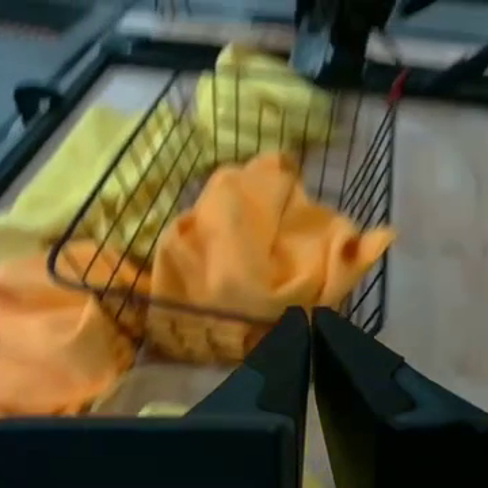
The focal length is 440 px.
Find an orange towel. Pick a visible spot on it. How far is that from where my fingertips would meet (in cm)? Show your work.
Where the fingertips would meet: pixel (310, 325), depth ≈ 11.0 cm
Orange towel: pixel (260, 251), depth ≈ 32.9 cm
Forward = object depth − fingertip depth = 32.9 − 11.0 = 21.9 cm
Right of the fingertips ≈ -1.7 cm
Down from the fingertips ≈ -1.7 cm
Total distance = √(forward² + right² + down²) = √(21.9² + (-1.7)² + (-1.7)²) = 22.0 cm
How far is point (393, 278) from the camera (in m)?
0.43
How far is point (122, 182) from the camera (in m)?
0.47
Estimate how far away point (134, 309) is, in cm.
35.6
